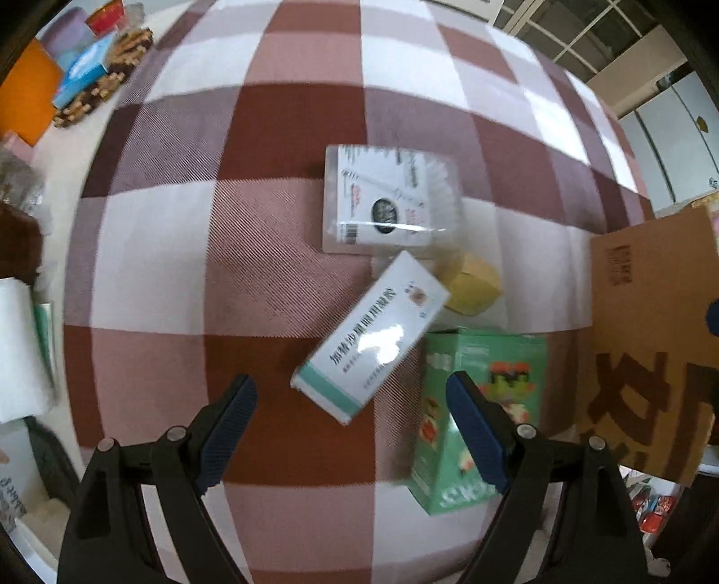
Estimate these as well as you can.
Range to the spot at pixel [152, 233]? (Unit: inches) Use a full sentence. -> The image puts the spot at pixel [152, 233] at a depth of 6.3 inches.
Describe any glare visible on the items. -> There is a bright patch of glare on the printed face of the white carton.
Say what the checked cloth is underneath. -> The checked cloth is under a white and teal carton, a clear plastic container, a yellow block and a green box.
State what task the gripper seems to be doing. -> Reaching to pick up a small item
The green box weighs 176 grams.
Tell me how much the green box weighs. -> The green box weighs 176 grams.
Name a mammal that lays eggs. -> The platypus is a mammal that lays eggs.
